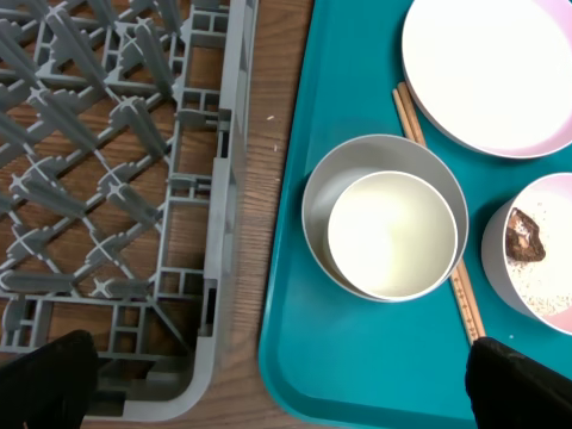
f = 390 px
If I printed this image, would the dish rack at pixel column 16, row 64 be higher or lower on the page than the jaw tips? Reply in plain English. In the image, the dish rack at pixel column 16, row 64 appears higher than the jaw tips.
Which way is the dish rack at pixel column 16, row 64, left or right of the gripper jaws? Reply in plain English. To bring the tool in line with the dish rack at pixel column 16, row 64, nudge it left.
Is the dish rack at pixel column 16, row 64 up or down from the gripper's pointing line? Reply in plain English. For pointing at the dish rack at pixel column 16, row 64, the required vertical shift in the gripper's frame is up.
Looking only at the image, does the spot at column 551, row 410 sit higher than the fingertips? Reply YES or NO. NO.
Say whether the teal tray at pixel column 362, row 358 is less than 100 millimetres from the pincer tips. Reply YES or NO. NO
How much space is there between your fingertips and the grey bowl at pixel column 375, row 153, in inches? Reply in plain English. The grey bowl at pixel column 375, row 153 is located 8.6 inches from the end effector's fingertips.
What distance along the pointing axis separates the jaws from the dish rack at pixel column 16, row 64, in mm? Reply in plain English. The along-axis distance from the fingertips to the dish rack at pixel column 16, row 64 works out to 222 millimetres.
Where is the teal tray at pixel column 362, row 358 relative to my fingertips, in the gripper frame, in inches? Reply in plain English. The TCP reaches the teal tray at pixel column 362, row 358 after a tool-frame translation of 2.4 inches to the right, 6.2 inches down and 5.8 inches forward.
